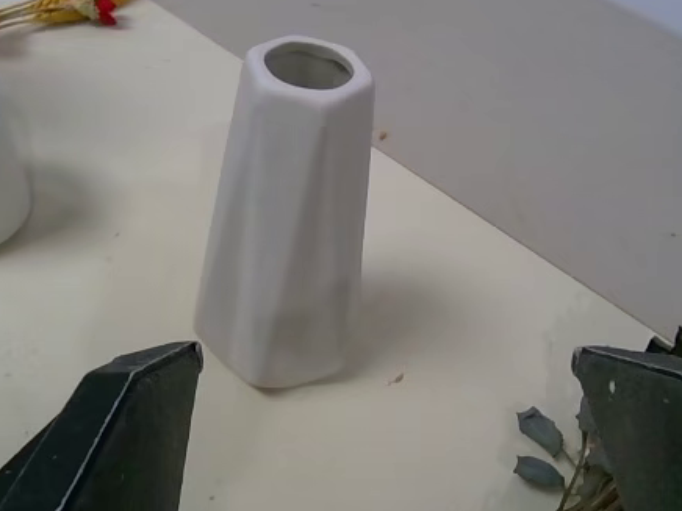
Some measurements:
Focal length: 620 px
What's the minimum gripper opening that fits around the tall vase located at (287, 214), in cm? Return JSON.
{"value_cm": 5.7}
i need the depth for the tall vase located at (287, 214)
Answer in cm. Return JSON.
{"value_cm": 21.9}
